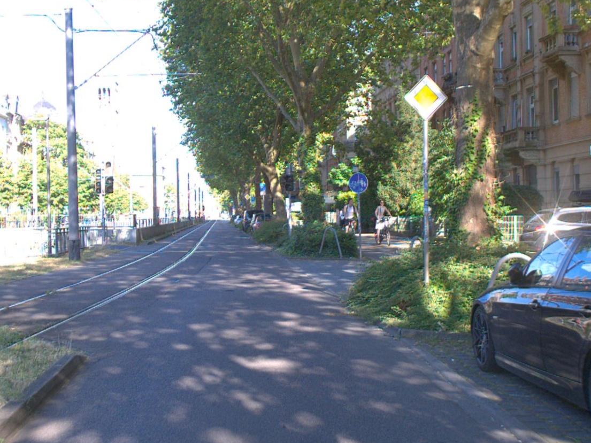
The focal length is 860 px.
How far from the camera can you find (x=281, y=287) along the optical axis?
1921 cm

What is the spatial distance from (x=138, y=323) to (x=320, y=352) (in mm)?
3746

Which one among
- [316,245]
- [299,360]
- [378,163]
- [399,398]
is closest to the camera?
[399,398]

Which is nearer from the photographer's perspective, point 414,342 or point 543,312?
point 543,312

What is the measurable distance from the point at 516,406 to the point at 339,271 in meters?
16.4

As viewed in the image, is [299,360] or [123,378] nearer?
[123,378]

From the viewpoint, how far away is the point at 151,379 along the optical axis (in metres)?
8.17

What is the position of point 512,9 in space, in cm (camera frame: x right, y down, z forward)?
(308, -288, 1238)

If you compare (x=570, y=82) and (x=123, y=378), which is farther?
(x=570, y=82)

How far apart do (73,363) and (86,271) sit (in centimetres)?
1706

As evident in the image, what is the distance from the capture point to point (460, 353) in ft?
32.0

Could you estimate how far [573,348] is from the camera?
6.37m

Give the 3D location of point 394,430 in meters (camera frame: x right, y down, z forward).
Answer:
(0.72, 1.45, 6.36)

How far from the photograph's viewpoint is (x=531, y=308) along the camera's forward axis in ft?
23.2

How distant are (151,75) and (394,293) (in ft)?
48.2

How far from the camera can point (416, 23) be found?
2675 cm

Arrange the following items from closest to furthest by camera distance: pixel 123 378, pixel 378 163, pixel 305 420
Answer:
pixel 305 420
pixel 123 378
pixel 378 163

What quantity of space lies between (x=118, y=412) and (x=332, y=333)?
4.95m

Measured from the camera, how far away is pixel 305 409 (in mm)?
7018

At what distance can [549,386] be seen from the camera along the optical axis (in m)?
7.32

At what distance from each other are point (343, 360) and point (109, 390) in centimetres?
280

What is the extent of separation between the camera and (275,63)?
1410 inches

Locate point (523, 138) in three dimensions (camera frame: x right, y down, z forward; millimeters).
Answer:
(10952, -3822, 42054)
